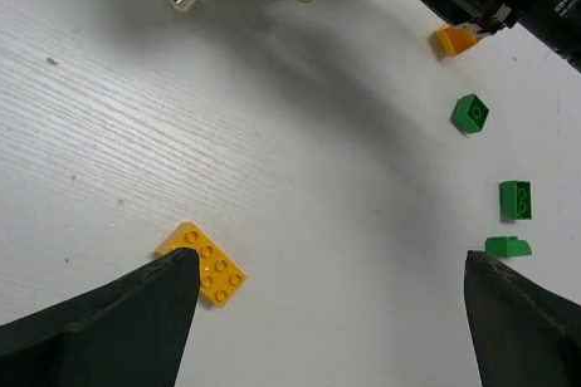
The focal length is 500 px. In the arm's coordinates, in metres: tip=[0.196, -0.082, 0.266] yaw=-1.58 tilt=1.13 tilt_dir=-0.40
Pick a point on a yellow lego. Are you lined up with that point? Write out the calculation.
Yellow lego: pixel (223, 278)
Where the gripper would land if lowered vertically: (116, 256)
Gap right in the picture ≈ 0.072 m
Gap up in the picture ≈ -0.016 m
Picture right, in the arm's axes = (cos(yaw), sin(yaw)) = (cos(-1.58), sin(-1.58)) = (-0.009, -1.000)
Picture up, in the arm's axes = (-sin(yaw), cos(yaw)) = (1.000, -0.009)
Move = gap right × picture right + gap up × picture up = 0.072 × (-0.009, -1.000) + (-0.016) × (1.000, -0.009) = (-0.017, -0.072) m
New position = tip + move = (0.196, -0.082) + (-0.017, -0.072) = (0.179, -0.154) m
Distance to move = √((-0.017)² + (-0.072)²) = 0.074 m
Lined up (within 0.02 m)? 0.074 ≥ 0.02, so no
